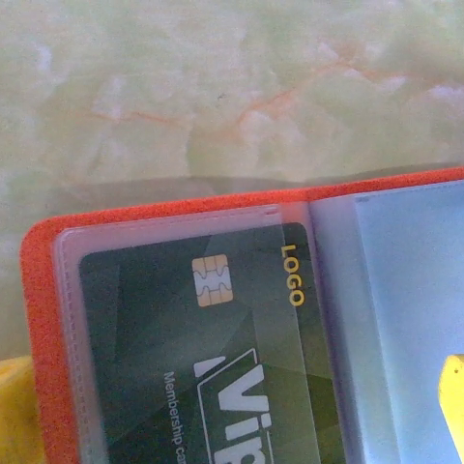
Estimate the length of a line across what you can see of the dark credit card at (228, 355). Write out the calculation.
Actual size ≈ 5.5 cm
Edges: (96, 376), (325, 341)
Size in the image = √((325 − 96)² + (376 − 341)²) = 232 px
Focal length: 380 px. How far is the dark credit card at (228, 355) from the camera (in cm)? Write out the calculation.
Distance = focal length × actual size / size in the image = 380 × 5.5 / 232 = 9.0 cm
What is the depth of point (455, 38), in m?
0.128
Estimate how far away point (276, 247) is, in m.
0.095
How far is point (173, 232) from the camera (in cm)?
8.7
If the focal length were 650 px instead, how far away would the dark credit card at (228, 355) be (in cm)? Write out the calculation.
Distance = focal length × actual size / size in the image = 650 × 5.5 / 232 = 15.4 cm
